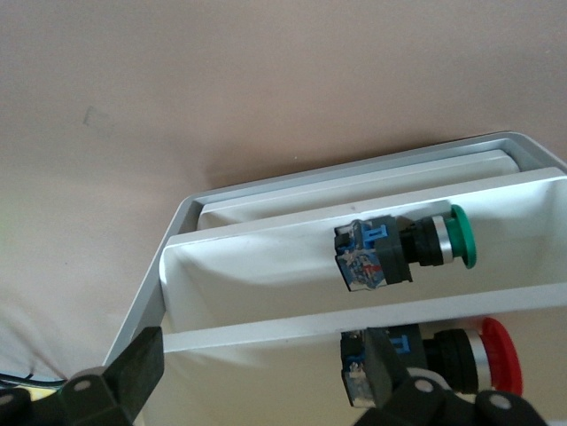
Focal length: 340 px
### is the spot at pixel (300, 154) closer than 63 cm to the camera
yes

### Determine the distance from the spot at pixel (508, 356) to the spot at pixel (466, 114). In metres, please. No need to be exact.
approx. 0.18 m

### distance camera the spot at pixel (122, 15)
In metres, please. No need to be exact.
approx. 0.24 m

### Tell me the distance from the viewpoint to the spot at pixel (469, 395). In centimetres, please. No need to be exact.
approx. 17 cm

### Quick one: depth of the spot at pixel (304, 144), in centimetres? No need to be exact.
approx. 29 cm

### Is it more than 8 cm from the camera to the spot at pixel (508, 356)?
yes

